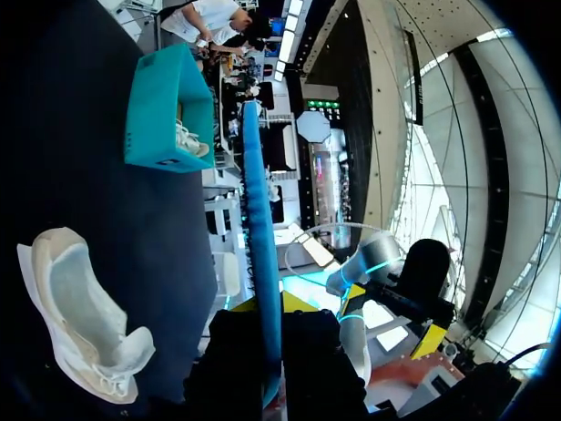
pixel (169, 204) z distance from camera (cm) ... 55.6
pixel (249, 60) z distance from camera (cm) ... 320.3
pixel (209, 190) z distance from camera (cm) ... 345.1
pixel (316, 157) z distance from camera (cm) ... 691.0
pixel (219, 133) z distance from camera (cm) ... 182.8
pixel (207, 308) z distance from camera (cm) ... 76.0
